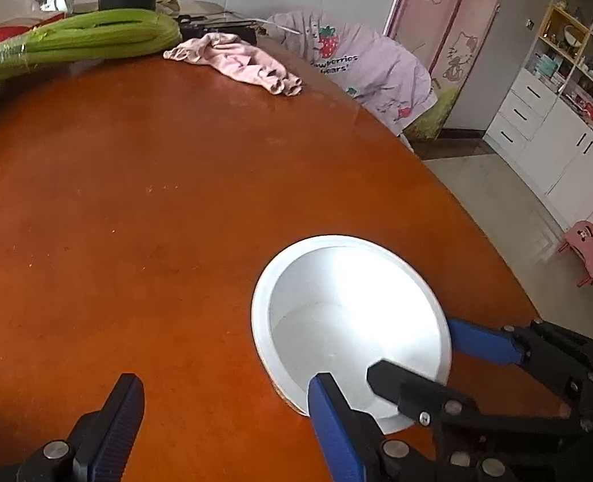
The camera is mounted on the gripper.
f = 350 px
Prompt: Are the camera and the spot at (x=68, y=470) separated by more than 40 mm?
Response: Yes.

Prompt: i need the depth for the spot at (x=413, y=181)
Response: Depth: 372 mm.

Prompt: I want to know how far the spot at (x=288, y=410) is from the camera.
Response: I'd say 179 mm.

